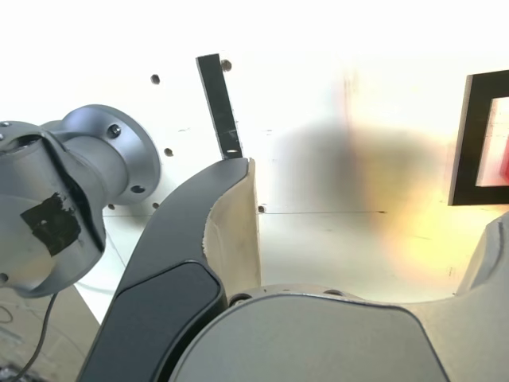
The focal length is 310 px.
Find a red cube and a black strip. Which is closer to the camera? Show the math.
Red cube: pixel (504, 158), depth ≈ 23.1 cm
Black strip: pixel (219, 104), depth ≈ 25.9 cm
Compare the depths: 23.1 < 25.9
Closer to the camera: red cube
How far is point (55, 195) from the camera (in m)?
0.212
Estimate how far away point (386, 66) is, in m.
0.216
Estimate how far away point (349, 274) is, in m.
0.324
